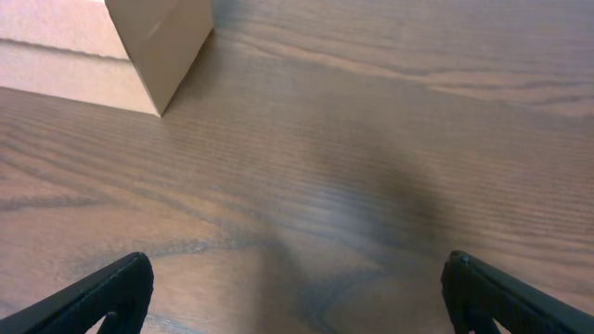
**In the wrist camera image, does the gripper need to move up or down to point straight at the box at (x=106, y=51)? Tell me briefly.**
That's a move up.

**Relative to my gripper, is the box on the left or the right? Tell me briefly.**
Left.

